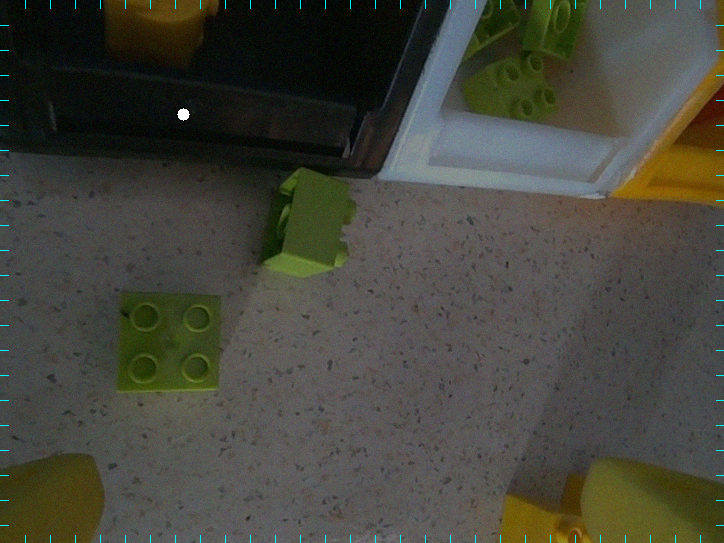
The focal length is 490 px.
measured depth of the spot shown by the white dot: 5.6 inches
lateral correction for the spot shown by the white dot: 1.9 inches to the left
